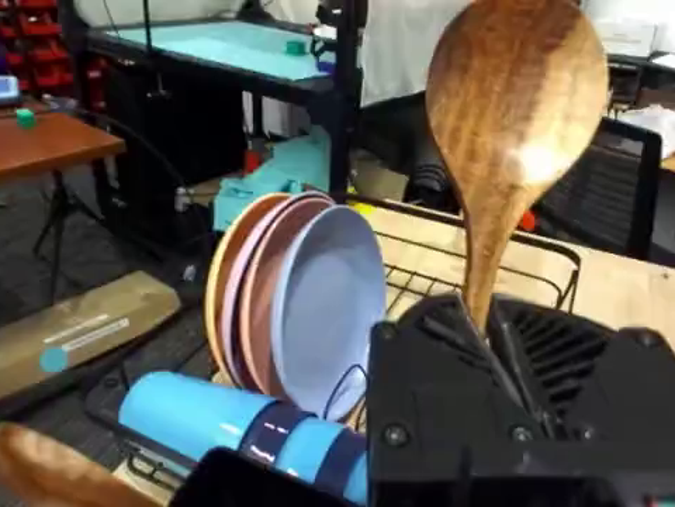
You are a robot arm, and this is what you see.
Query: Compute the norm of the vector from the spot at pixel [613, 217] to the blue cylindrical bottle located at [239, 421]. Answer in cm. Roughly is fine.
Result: 129 centimetres
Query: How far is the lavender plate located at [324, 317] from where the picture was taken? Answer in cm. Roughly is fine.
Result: 44 centimetres
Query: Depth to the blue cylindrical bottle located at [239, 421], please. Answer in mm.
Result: 335 millimetres
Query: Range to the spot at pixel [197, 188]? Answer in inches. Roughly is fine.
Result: 91 inches
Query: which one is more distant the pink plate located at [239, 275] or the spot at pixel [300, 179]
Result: The spot at pixel [300, 179]
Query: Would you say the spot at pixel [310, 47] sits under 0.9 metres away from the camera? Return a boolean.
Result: False
